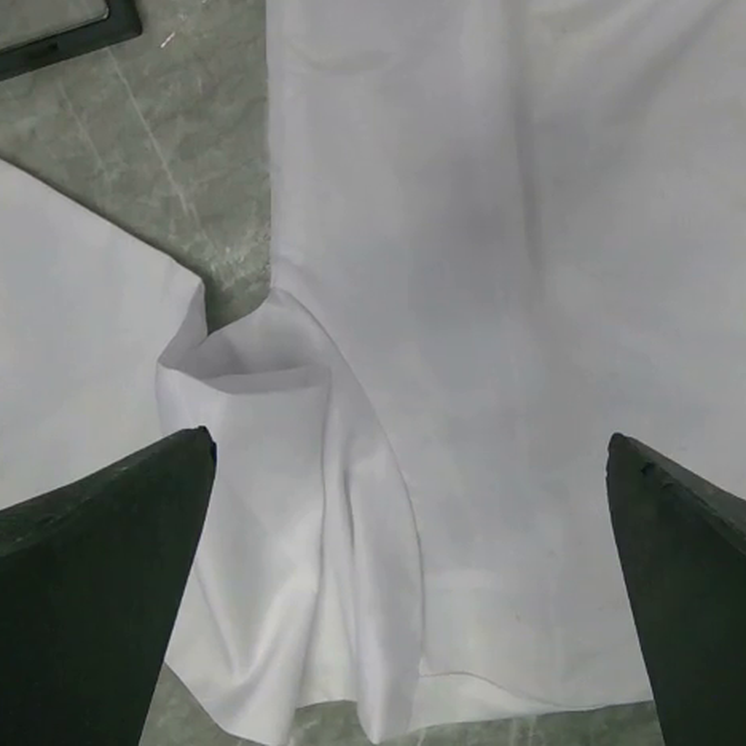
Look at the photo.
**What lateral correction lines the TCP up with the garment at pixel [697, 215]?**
In the left-right direction, the garment at pixel [697, 215] is displaced from the claw by 4.0 in to the right.

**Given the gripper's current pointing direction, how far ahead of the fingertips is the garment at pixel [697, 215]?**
Ignoring sideways offset, the garment at pixel [697, 215] is ahead of the fingertips along the approach axis by 4.9 in.

